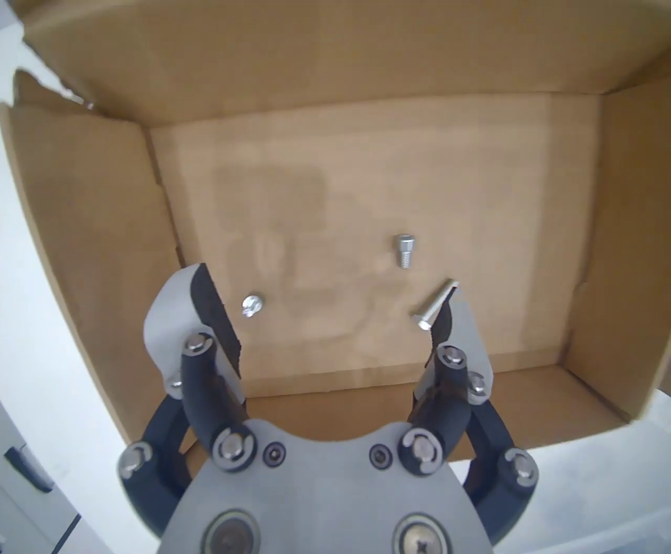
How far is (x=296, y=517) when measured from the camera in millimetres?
49

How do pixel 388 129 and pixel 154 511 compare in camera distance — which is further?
pixel 388 129

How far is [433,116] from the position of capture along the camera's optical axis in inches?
5.82

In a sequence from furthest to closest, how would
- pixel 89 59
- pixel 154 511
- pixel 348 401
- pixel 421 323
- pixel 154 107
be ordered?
pixel 348 401 → pixel 421 323 → pixel 154 107 → pixel 89 59 → pixel 154 511

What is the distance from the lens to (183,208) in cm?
16.0

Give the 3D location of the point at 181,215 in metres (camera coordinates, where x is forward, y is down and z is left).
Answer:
(0.161, -0.042, 0.096)

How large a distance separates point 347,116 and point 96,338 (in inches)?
7.14

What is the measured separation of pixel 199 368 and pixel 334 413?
0.139 meters

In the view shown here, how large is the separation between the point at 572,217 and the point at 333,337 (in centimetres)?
19.0

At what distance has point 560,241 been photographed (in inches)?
6.71

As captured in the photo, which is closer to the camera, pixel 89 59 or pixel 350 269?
pixel 89 59

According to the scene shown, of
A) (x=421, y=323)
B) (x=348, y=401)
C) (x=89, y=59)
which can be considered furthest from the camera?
(x=348, y=401)

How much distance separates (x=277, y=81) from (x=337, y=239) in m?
0.092

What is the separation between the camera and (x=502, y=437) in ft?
0.245

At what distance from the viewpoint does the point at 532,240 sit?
170 millimetres

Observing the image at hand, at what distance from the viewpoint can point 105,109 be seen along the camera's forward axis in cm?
12.5

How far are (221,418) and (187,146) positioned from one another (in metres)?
0.157

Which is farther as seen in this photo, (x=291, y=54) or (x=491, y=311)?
(x=491, y=311)

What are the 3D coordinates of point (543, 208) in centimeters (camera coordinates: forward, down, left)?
(16.4, -4.9, -14.8)

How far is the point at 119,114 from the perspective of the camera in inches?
5.09

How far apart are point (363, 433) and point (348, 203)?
0.506 ft

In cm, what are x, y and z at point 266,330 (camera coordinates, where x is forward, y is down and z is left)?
(18.7, 3.7, 4.5)

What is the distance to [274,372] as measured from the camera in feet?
0.650
